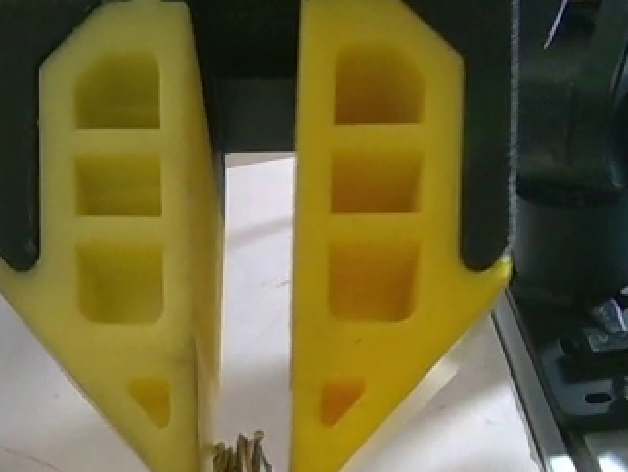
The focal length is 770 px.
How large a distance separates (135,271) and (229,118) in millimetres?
58

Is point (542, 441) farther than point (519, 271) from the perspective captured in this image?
No

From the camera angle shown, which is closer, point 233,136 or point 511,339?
point 233,136

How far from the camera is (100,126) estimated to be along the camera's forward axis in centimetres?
10.0

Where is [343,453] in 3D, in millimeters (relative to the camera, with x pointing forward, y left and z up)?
(90, -3, -25)

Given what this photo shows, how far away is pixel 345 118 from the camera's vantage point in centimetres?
10.1

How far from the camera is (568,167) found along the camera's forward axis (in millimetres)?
332

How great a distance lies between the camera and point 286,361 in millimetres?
402

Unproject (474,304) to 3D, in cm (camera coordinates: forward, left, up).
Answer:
(9.2, -1.9, -0.8)

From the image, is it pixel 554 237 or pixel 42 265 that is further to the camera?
pixel 554 237

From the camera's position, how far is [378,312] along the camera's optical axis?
0.325 ft

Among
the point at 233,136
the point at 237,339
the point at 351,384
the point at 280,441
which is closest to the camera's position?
the point at 351,384

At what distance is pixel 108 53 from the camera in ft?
0.313

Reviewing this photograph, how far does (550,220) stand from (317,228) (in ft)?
0.953

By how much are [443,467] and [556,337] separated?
9.0 centimetres

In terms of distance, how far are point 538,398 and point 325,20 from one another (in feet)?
0.962

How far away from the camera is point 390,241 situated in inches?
3.61

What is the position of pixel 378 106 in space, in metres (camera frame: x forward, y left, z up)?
(0.101, -0.008, 0.016)

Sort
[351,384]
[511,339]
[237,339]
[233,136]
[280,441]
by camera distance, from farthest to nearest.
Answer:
[237,339] > [511,339] > [280,441] > [233,136] > [351,384]

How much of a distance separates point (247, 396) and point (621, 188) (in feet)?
0.641

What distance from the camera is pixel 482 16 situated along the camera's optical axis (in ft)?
0.316

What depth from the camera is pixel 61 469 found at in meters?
0.360
